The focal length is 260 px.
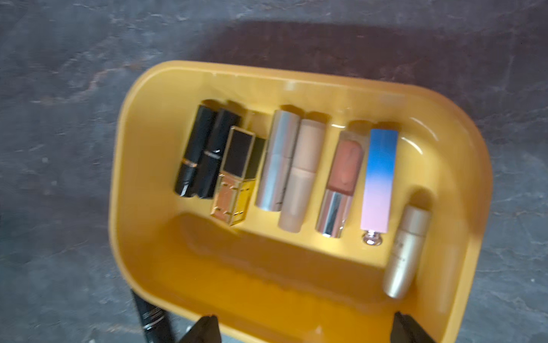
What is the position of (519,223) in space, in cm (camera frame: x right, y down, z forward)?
(17.5, 3.5, 16.2)

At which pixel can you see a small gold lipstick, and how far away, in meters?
[404,251], 0.173 meters

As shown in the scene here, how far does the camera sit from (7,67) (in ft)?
1.199

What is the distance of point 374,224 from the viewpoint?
0.588ft

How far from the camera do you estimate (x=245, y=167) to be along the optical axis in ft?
0.698

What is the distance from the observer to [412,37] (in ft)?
0.620

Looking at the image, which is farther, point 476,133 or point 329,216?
point 329,216

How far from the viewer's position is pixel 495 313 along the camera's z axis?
0.167m

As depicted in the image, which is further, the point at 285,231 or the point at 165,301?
the point at 285,231

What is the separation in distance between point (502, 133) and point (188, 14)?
285 mm

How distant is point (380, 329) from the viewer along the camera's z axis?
16.9 centimetres

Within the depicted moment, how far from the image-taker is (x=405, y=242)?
173 mm

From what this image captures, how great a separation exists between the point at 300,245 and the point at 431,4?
202mm

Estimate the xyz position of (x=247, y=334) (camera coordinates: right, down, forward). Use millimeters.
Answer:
(-17, 102, 170)

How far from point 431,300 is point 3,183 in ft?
1.660

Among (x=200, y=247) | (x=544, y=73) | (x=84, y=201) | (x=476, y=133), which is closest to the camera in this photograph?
(x=476, y=133)

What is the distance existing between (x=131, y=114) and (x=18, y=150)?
0.266 meters

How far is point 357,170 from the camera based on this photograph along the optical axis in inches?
7.27
